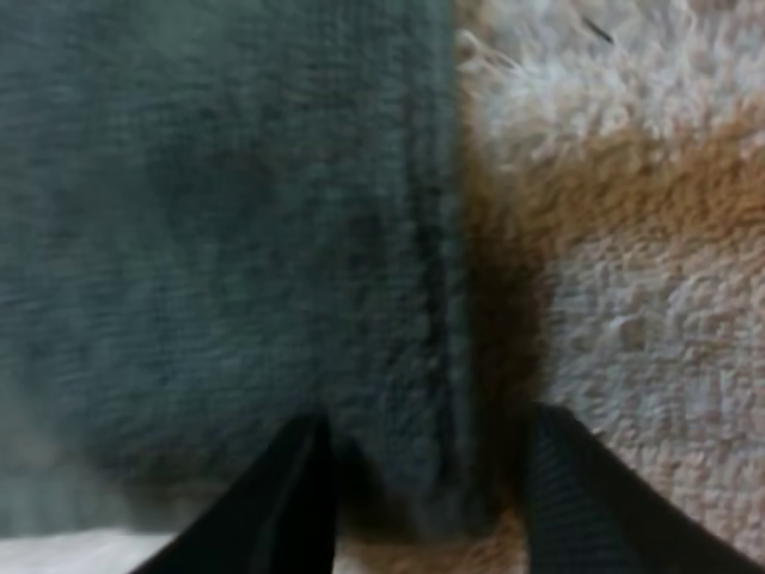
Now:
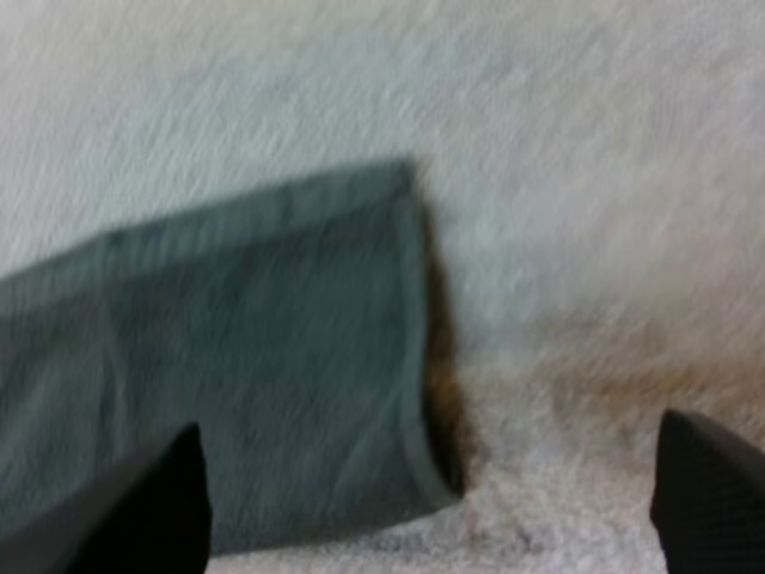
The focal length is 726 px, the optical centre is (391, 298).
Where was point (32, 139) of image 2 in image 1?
out of view
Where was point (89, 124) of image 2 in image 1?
out of view
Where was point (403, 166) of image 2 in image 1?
out of view
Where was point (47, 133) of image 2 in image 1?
out of view
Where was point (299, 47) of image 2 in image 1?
out of view
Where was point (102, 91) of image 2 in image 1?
out of view
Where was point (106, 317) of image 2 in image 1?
out of view
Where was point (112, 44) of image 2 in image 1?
out of view
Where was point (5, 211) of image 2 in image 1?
out of view
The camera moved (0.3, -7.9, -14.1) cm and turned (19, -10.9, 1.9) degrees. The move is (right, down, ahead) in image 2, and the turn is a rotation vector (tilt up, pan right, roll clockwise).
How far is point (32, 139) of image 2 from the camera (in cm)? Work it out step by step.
Match in image 1: out of view, so can't triangulate
Depth by eye ≈ 35.5 cm
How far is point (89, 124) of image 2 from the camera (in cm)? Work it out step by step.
Match in image 1: out of view, so can't triangulate
Depth by eye ≈ 34.2 cm
